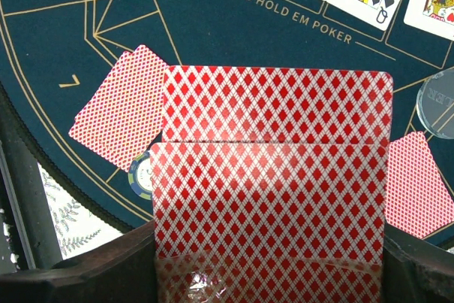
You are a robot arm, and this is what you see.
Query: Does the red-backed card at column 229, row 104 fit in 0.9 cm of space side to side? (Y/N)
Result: N
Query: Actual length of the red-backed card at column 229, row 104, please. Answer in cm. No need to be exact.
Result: It's 6 cm long.
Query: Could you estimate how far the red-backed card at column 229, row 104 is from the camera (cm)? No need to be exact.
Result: About 9 cm from the camera.
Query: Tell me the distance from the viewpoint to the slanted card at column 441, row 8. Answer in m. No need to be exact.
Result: The depth is 0.30 m.
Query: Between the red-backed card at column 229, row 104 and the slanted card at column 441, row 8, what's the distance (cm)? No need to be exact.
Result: 31 cm
